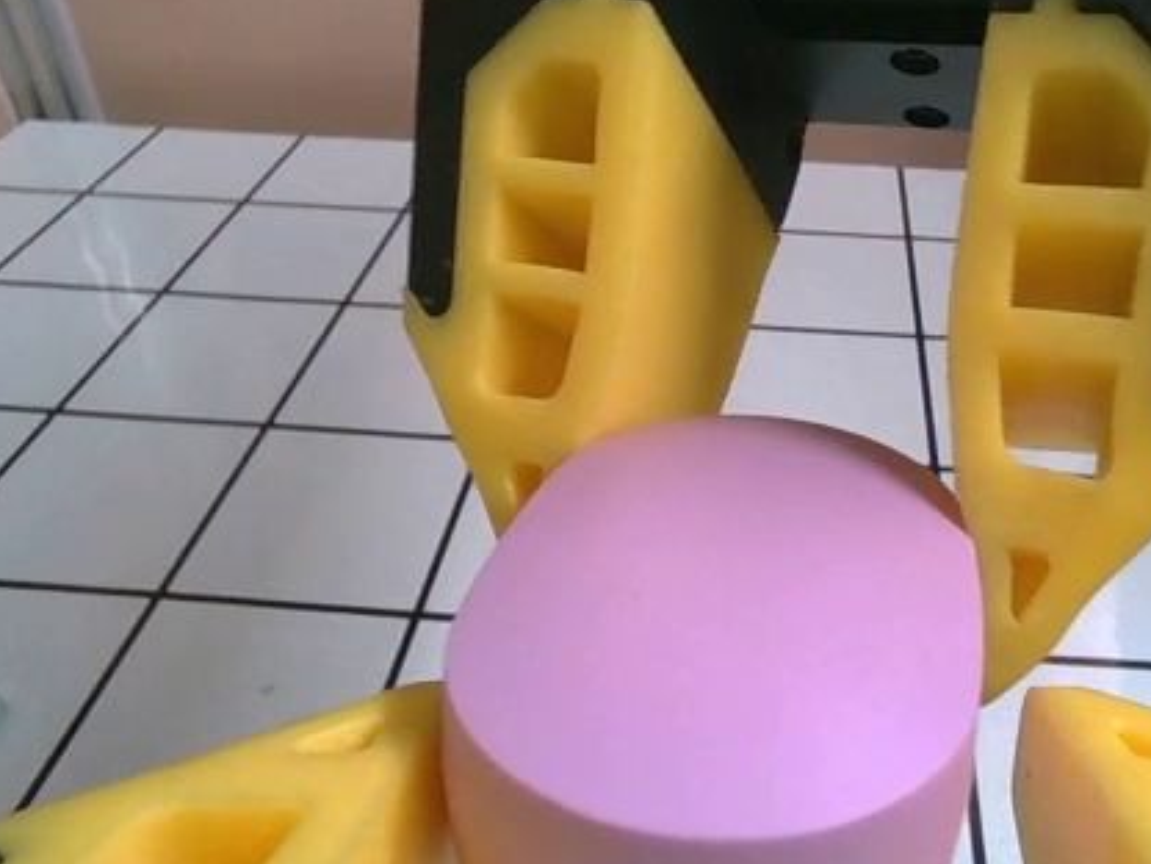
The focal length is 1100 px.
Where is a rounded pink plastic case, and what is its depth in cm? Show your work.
Pixel: (717, 710)
Endpoints: (446, 707), (978, 707)
Size in pixels = 978 - 446 = 532 px
Real size ≈ 3.6 cm
Distance = focal length × real size / size in pixels = 1100 × 3.6 / 532 = 7.4 cm
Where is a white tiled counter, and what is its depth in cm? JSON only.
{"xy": [103, 391], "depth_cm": 51.0}
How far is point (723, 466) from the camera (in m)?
0.099
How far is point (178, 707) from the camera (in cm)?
37.3
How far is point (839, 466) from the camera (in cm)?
10.0
